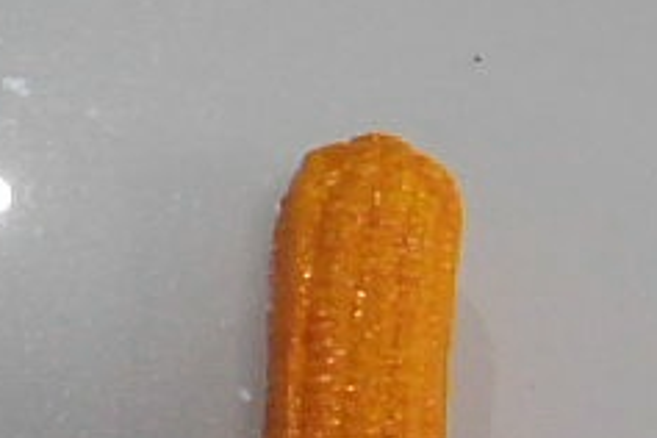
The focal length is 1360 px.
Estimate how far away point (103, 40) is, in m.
0.392
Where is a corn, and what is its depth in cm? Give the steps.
Pixel: (367, 245)
Endpoints: (268, 423), (445, 435)
Size in pixels = sqrt((445 - 268)^2 + (435 - 423)^2) = 177 px
True size ≈ 4.0 cm
Depth = focal length * true size / size in pixels = 1360 * 4.0 / 177 = 30.7 cm
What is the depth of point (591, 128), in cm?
38.7
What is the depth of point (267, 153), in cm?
37.7
